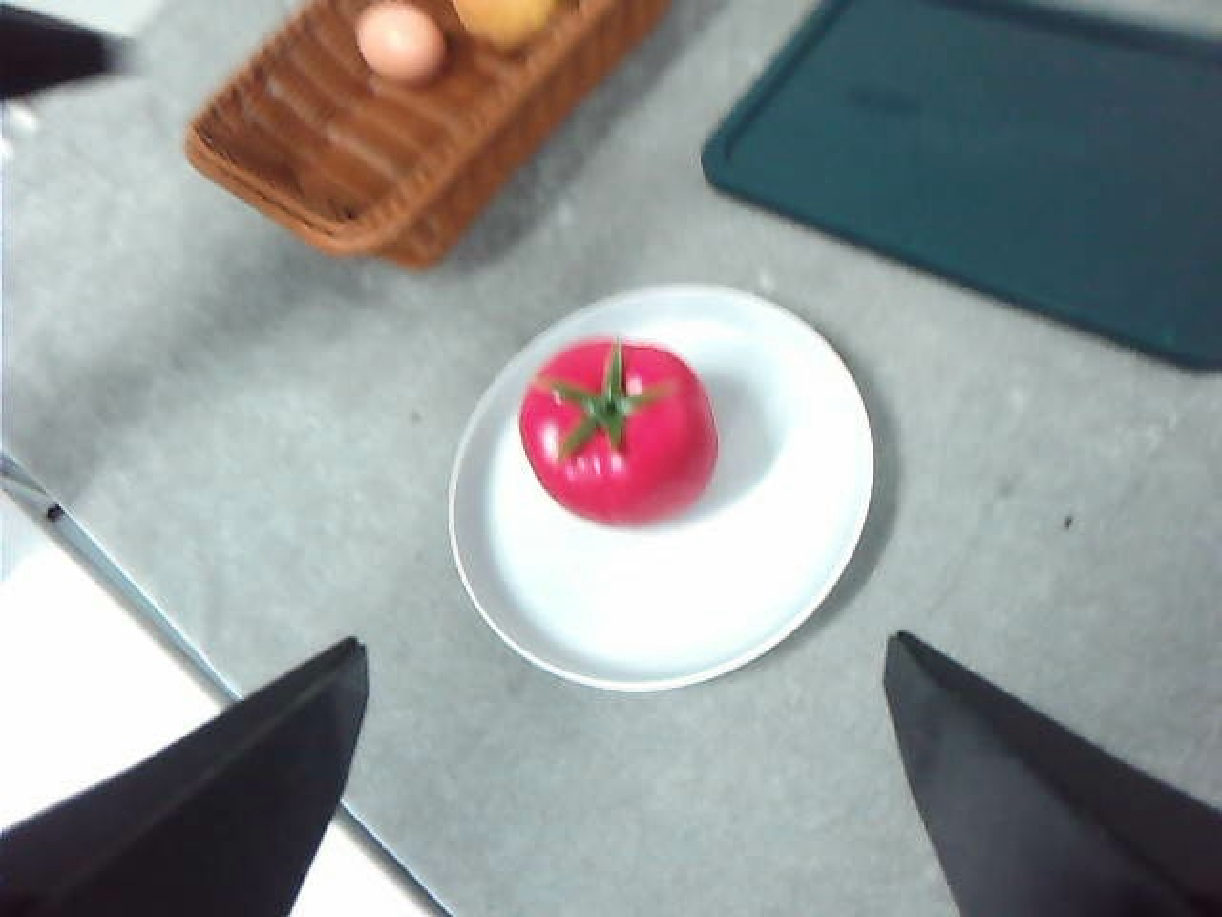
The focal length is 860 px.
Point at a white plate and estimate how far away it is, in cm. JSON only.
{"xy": [673, 602], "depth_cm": 35.2}
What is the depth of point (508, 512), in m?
0.39
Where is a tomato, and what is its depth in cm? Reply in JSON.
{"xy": [617, 428], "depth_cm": 32.8}
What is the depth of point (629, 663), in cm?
34.2
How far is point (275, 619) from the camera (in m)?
0.41
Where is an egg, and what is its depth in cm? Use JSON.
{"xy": [401, 42], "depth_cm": 50.5}
